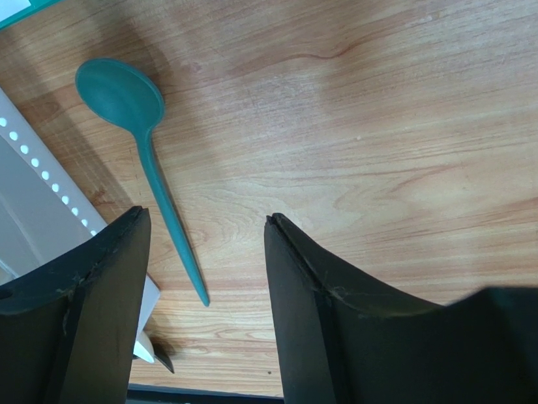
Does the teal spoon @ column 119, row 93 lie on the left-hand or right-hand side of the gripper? Left.
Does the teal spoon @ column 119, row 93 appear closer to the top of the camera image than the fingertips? Yes.
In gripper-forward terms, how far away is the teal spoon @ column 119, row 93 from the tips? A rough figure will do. 0.07 m ahead.
